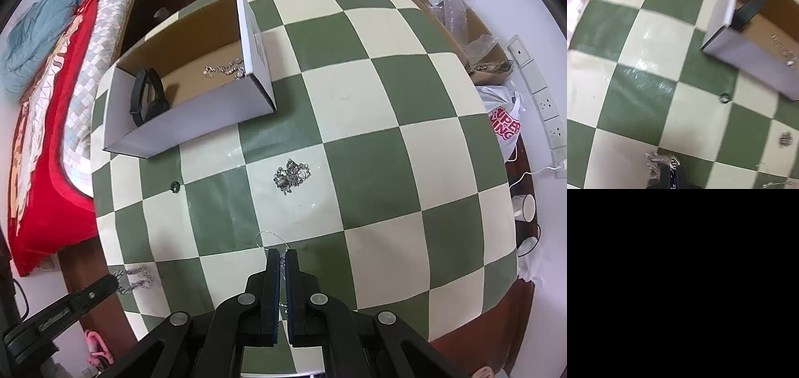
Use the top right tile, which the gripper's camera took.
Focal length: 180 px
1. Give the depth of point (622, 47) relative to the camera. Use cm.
20.3
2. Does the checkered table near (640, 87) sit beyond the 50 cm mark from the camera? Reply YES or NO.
NO
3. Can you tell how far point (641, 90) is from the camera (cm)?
20.3
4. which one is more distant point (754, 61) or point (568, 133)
point (754, 61)
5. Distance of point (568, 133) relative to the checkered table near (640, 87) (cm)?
10.2
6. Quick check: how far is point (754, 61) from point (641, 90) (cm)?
13.8
